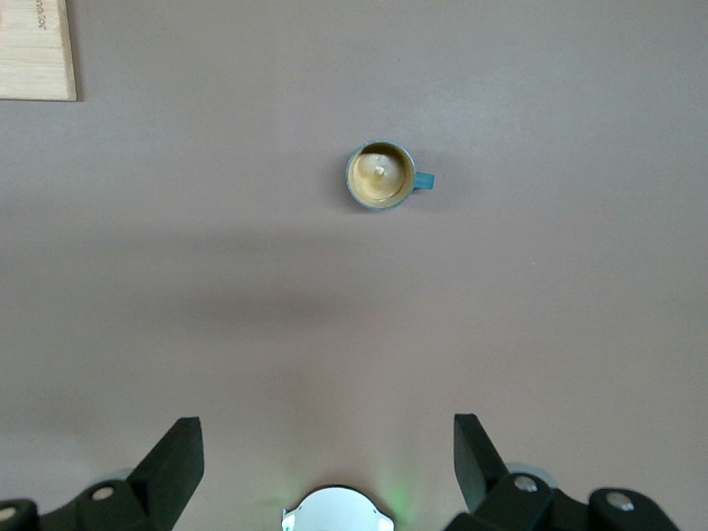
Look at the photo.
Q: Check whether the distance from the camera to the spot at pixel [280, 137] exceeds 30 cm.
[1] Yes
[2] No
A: 1
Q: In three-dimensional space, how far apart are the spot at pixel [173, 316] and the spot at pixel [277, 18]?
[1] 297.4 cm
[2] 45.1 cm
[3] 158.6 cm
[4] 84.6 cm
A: 2
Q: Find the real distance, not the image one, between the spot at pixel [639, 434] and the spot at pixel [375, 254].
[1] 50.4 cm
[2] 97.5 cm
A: 1
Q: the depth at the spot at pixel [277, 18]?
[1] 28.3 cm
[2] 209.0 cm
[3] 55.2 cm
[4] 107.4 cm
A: 3
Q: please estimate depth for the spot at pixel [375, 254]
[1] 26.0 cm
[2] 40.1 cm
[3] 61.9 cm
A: 3
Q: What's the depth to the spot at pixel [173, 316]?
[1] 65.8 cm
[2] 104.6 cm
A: 1
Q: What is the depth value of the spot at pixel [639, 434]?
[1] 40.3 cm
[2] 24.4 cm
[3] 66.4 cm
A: 3
